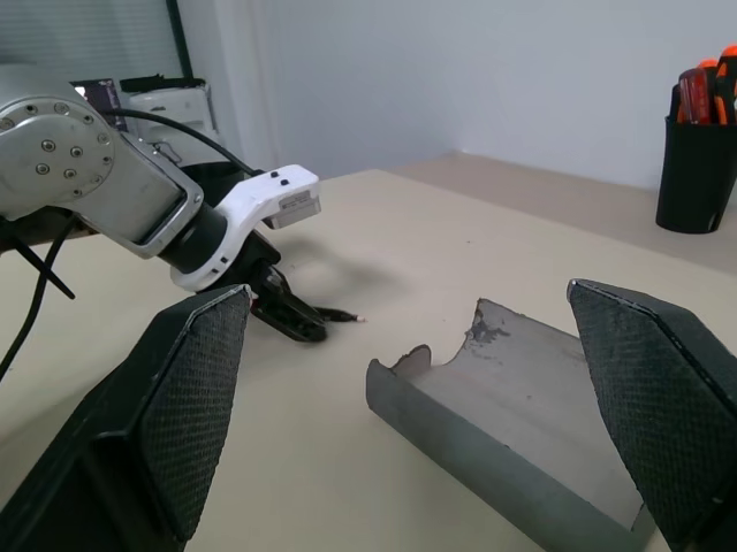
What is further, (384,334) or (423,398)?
(384,334)

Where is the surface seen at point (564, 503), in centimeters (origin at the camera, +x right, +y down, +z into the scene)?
(8.4, 9.5, 18.8)

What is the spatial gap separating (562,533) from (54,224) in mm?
308

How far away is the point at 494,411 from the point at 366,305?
0.532ft

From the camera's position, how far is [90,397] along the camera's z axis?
2.41 inches

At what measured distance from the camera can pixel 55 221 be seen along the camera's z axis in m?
0.261

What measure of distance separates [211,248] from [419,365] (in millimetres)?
165

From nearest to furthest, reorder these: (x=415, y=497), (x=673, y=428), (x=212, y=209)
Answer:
(x=673, y=428)
(x=415, y=497)
(x=212, y=209)

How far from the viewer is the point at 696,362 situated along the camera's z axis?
0.207 ft

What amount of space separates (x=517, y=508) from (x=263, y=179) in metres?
0.277

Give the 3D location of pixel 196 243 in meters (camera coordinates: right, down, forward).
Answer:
(-0.115, -0.023, 0.313)

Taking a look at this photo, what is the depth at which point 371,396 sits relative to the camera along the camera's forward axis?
282 mm

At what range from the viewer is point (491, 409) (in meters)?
0.286

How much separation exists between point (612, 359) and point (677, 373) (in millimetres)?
18

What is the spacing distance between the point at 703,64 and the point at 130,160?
59.7 centimetres

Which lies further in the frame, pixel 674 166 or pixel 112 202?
pixel 674 166

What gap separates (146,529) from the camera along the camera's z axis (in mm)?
62

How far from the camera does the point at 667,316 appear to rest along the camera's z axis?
7.2 centimetres

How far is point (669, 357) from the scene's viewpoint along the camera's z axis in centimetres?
6.7

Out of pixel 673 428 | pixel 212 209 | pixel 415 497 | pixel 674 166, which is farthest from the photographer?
pixel 674 166

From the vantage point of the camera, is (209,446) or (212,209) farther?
(212,209)

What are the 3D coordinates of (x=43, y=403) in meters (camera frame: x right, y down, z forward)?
(-0.227, 0.090, 0.320)

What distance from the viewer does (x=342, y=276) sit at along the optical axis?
0.469 metres
